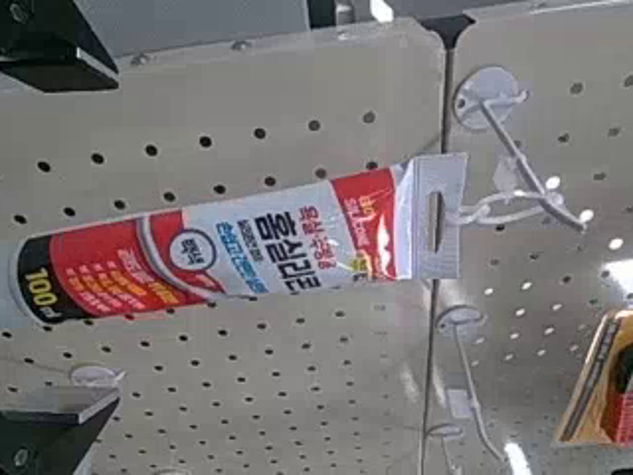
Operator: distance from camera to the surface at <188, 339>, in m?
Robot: 0.315m
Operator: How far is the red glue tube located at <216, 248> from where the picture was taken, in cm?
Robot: 14.3cm
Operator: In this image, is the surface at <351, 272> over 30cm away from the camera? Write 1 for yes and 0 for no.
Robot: 0
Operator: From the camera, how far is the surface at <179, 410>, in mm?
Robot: 366mm
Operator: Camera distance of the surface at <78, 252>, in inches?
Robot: 5.6in
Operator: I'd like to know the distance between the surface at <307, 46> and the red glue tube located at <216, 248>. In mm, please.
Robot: 117mm
